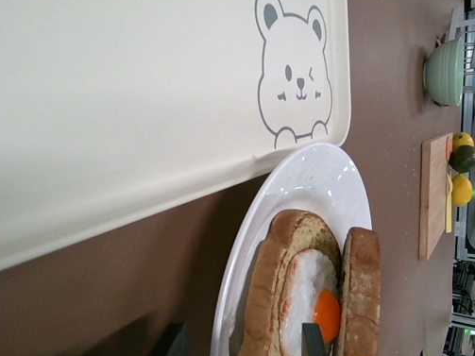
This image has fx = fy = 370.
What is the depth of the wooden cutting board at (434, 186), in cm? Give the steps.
Actual size ≈ 23.3 cm
Edges: (433, 249), (436, 137)
Apparent size = √((436 − 433)² + (249 − 137)²) = 112 px
Distance from the camera = focal length × actual size / apparent size = 370 × 23.3 / 112 = 77.0 cm
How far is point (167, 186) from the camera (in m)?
0.169
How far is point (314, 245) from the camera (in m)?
0.260
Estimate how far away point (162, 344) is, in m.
0.139
